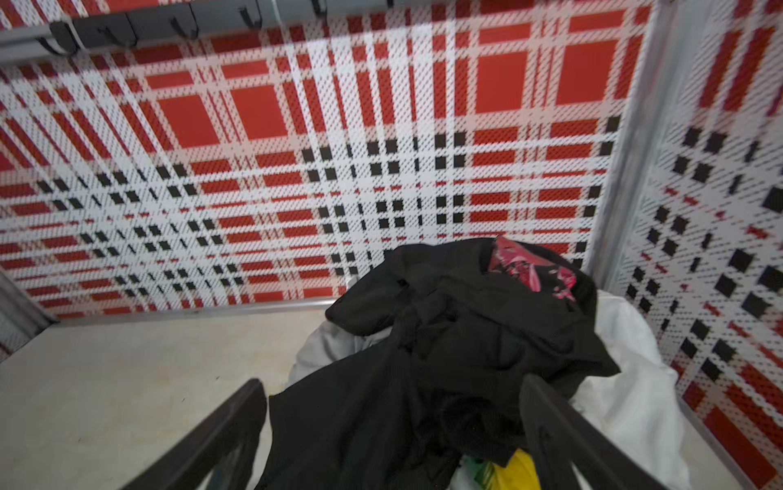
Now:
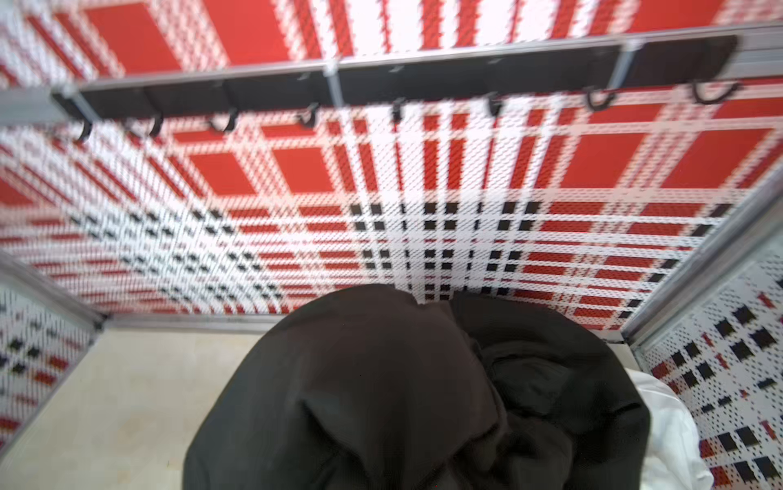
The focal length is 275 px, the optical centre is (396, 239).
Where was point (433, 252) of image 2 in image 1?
[385, 205]
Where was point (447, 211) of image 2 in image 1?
[388, 150]
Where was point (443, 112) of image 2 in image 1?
[367, 42]
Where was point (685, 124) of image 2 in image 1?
[552, 40]
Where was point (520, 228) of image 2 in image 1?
[455, 165]
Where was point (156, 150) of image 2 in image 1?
[131, 96]
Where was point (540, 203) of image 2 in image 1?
[465, 134]
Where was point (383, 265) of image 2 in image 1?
[340, 226]
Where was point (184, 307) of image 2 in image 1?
[139, 303]
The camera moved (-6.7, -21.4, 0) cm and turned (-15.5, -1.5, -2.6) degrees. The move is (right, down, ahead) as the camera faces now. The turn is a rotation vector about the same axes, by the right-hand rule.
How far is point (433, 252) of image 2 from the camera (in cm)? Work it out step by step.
In image 1: (385, 205)
Lens distortion: small
Without the rotation = (385, 205) rotated by (15.5, 1.5, 2.6) degrees = (395, 125)
Parallax in y = 125 - 252 = -127 px
Pixels from centre = 125 - 239 = -114 px
Depth = (focal length * move down - pixels from centre * move ahead) / parallax = (275 * (-21.4) - (-114) * 0) / (-127) = (-5885 - 0) / (-127) = -5885 / (-127) = 46.3 cm
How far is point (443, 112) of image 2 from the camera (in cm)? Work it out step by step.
In image 1: (367, 42)
Lens distortion: small, but non-square pixels can throw off triangulation
Estimated depth ≈ 29.1 cm
